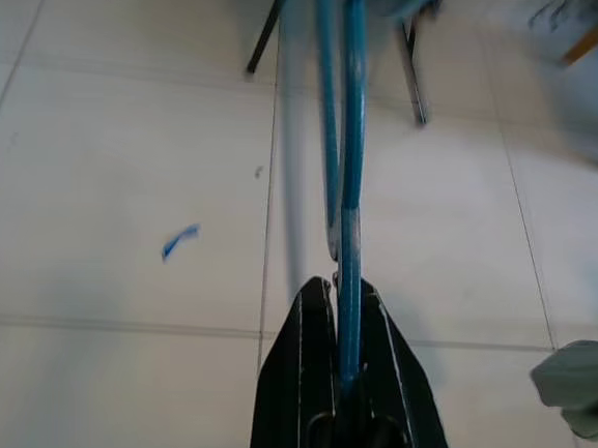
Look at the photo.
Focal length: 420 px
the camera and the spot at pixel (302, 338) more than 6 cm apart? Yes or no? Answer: Yes
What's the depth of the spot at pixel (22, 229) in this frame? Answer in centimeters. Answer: 82.4 cm
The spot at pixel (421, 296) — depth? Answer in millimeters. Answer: 841 mm
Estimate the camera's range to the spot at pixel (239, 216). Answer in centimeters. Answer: 87.4 cm
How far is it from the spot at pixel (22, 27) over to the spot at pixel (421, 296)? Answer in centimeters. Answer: 109.7 cm
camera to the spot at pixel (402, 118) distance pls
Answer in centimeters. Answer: 103.2 cm
